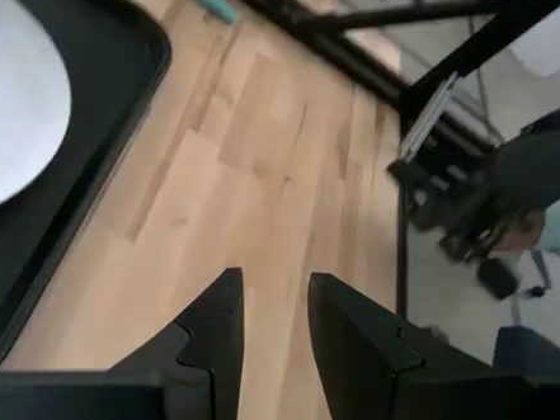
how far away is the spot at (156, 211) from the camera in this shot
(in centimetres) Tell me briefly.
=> About 38.9 cm from the camera.
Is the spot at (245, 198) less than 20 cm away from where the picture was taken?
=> no
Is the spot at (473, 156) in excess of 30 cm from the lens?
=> yes
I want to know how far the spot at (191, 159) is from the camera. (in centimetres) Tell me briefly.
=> Roughly 43.9 cm from the viewpoint.
